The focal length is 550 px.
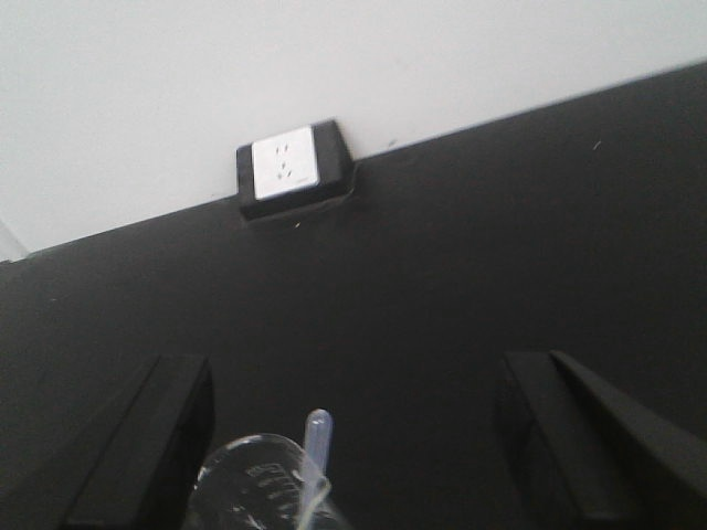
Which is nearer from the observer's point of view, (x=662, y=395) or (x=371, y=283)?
(x=662, y=395)

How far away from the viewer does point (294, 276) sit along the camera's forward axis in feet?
1.909

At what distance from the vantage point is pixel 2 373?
0.636 m

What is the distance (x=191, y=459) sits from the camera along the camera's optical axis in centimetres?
10.1

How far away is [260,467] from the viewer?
0.310m

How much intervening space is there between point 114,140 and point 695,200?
0.697m

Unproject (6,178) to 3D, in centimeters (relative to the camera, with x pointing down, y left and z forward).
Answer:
(-10.6, 51.2, 81.1)

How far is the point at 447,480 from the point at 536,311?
0.153 meters

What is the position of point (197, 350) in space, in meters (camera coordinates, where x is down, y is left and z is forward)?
(0.100, 0.153, 0.539)

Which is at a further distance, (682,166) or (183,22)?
(183,22)

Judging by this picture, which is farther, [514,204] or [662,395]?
[514,204]

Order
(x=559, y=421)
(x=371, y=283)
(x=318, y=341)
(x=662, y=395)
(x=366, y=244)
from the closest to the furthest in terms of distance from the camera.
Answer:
(x=559, y=421), (x=662, y=395), (x=318, y=341), (x=371, y=283), (x=366, y=244)

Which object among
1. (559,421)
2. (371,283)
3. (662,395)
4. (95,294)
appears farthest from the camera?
(95,294)

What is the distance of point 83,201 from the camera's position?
2.714 ft

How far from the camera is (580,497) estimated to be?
76mm

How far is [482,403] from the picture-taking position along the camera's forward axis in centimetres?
38.0

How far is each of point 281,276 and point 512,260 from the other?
244 mm

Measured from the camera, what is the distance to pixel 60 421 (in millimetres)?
529

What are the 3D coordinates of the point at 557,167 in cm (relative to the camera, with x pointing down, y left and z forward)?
(-8.6, -21.4, 57.2)

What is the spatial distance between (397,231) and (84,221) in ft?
1.758

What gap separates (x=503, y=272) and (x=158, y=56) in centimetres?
50.2

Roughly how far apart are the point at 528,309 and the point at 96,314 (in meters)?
0.508

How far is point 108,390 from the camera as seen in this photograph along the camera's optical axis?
1.771 feet
